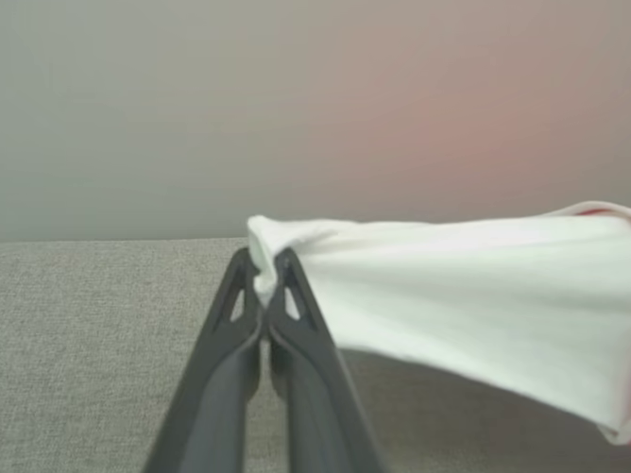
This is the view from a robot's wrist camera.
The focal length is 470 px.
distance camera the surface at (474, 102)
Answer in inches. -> 18.0 in
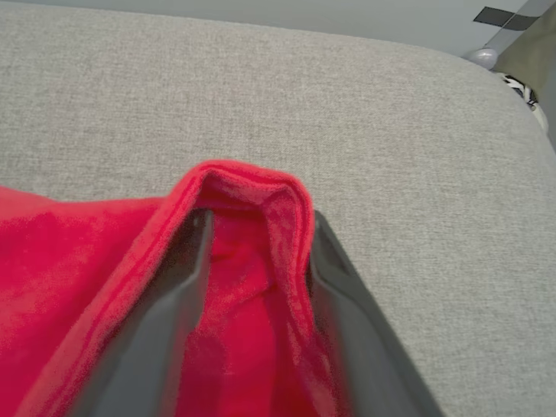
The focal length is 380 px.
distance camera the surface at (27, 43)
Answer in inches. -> 7.8 in
